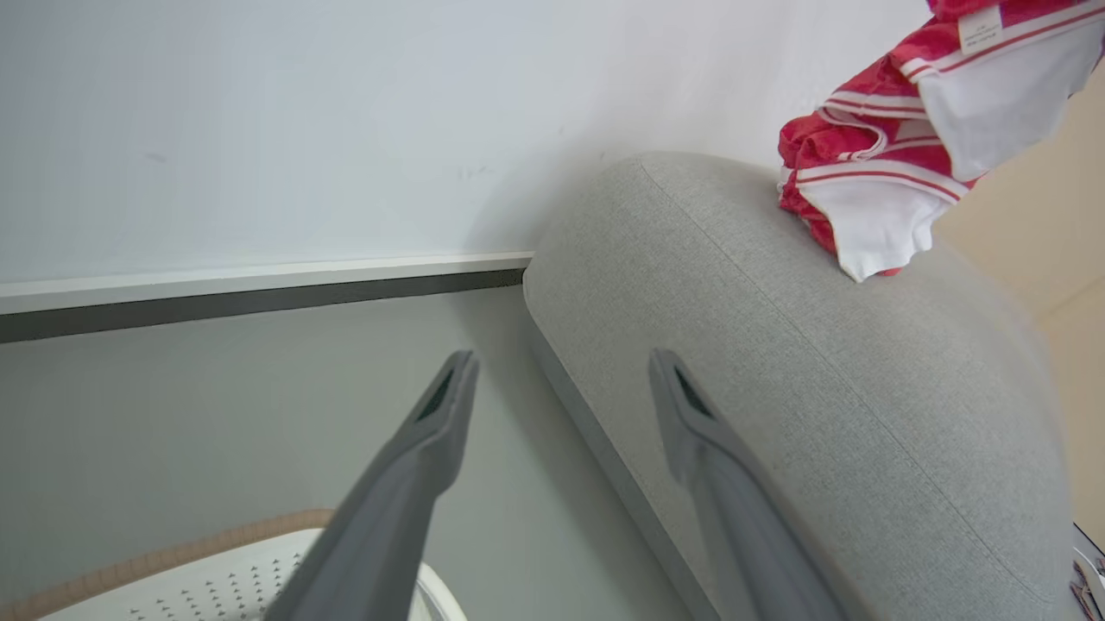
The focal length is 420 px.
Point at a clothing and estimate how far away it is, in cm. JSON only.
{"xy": [872, 163], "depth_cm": 36.6}
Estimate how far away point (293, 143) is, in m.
0.380
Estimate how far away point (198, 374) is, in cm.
42.5
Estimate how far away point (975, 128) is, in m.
0.305
